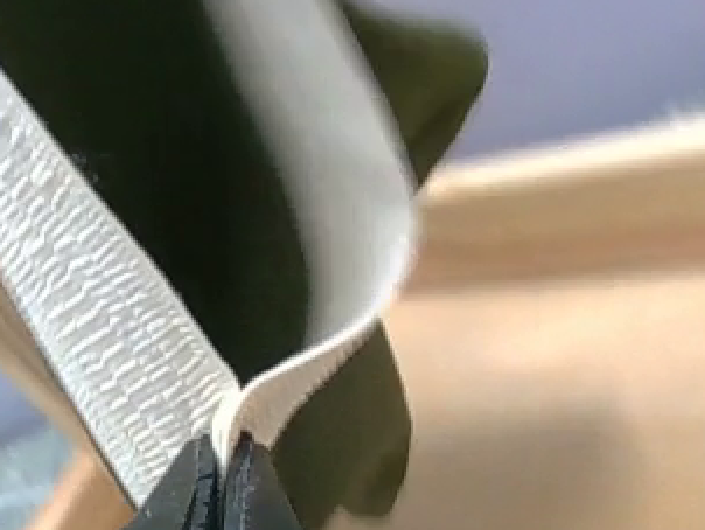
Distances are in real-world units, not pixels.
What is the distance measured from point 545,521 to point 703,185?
11.2cm

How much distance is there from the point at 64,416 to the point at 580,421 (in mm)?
171

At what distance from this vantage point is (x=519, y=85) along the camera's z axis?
1.348 feet

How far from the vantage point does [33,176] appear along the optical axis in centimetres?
14.8

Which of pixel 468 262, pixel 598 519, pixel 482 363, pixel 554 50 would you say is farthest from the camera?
pixel 554 50

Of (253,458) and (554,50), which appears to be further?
(554,50)

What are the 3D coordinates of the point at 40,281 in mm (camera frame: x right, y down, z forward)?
(-52, 3, 151)

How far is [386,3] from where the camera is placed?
39.3 cm

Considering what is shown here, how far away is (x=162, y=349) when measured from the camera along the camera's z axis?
148mm

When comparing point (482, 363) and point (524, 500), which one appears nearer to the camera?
point (524, 500)

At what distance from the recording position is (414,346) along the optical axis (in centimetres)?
36.0

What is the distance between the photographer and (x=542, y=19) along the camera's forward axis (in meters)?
0.40

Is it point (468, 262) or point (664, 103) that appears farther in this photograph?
point (664, 103)

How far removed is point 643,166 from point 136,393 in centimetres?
20.0

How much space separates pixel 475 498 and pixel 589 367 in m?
0.06

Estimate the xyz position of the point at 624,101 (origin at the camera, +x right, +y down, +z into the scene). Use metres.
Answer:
(0.116, -0.069, 0.416)

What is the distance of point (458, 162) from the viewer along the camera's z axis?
43.0 cm

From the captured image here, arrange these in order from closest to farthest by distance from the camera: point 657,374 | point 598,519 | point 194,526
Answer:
point 194,526 < point 598,519 < point 657,374

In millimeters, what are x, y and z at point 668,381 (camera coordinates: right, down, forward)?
(95, 36, 286)

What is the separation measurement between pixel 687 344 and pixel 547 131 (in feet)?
0.51

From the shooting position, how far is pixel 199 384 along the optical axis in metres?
0.15

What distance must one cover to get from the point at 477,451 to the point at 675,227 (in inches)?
3.77

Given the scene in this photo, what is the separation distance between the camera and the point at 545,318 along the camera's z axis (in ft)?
1.10
